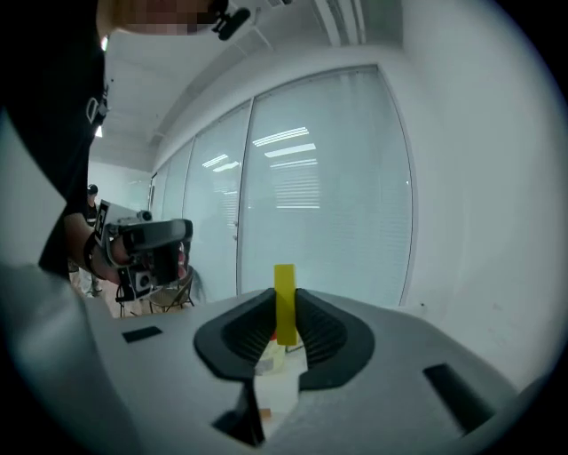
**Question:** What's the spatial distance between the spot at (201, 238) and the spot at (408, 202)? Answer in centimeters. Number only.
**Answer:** 172.2

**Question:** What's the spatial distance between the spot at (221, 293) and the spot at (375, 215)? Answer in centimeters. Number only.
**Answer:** 139.8

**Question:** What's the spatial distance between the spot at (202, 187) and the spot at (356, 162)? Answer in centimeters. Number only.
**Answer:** 145.5

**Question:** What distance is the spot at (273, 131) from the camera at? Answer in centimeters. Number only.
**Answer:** 89.8

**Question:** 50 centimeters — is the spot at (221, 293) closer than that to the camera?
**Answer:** no

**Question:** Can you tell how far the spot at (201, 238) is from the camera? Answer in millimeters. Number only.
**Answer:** 1303

